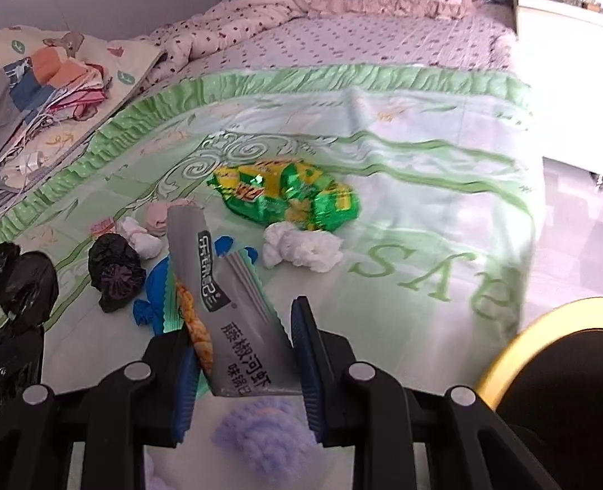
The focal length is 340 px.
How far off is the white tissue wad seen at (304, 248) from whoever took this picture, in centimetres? ~32.4 cm
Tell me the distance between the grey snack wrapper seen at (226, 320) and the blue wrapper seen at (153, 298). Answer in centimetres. ~25.5 cm
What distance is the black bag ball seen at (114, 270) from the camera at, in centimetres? ~33.7 cm
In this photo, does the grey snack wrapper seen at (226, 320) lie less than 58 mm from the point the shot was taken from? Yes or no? no
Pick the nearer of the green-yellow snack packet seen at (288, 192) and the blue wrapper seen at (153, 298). the blue wrapper
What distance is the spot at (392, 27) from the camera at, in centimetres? ~112.1 cm
